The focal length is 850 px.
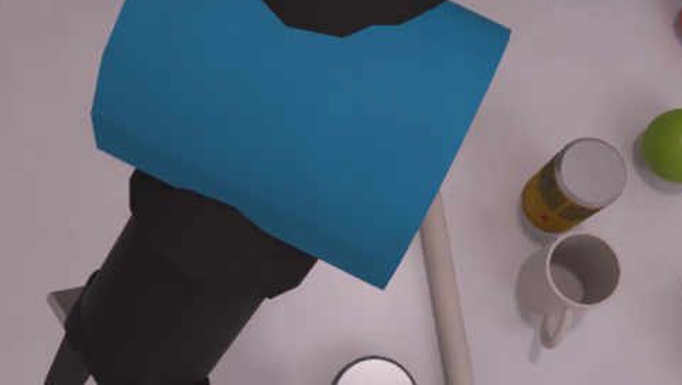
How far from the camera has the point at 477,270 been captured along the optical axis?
0.859 metres

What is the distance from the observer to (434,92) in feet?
0.883

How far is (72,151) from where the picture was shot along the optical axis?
0.863 m

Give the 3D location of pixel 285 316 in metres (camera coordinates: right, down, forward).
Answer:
(-0.054, 0.122, 0.835)

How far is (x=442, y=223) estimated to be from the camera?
844mm

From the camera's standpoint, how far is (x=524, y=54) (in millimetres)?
922

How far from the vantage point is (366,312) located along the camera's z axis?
0.842 m

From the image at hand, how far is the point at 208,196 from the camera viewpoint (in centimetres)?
30.4

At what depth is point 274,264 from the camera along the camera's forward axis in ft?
1.052

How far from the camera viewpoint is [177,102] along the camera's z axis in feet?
0.907
